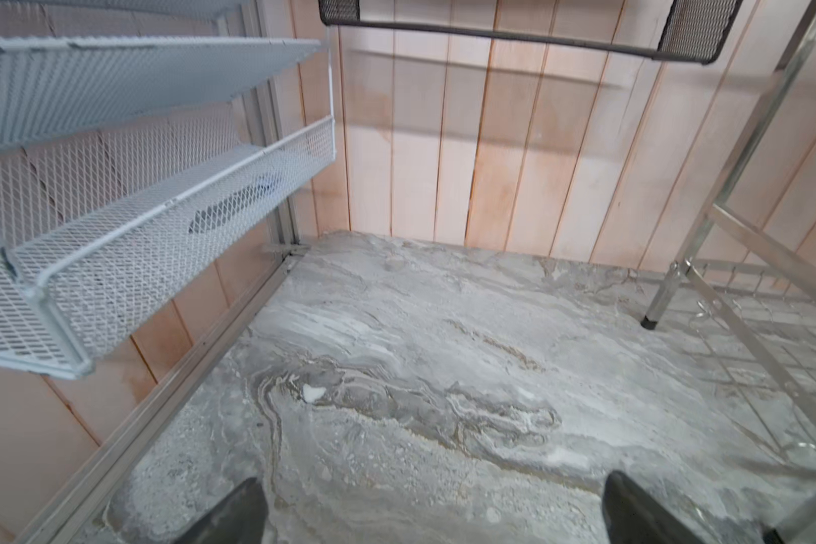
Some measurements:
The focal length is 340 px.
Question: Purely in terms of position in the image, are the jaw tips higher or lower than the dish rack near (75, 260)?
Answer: lower

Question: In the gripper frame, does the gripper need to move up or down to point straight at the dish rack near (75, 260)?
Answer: up

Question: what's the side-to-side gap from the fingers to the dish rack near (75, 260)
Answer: 0.145 meters to the left

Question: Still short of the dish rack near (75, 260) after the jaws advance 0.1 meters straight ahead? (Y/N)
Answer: N

